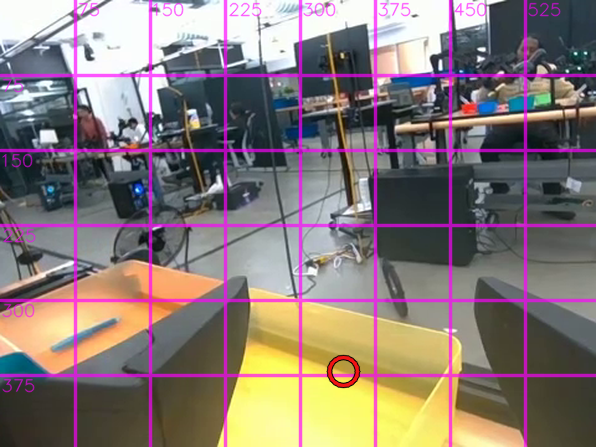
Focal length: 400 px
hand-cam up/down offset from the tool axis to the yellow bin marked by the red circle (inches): down 8.2
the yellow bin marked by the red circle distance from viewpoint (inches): 15.1
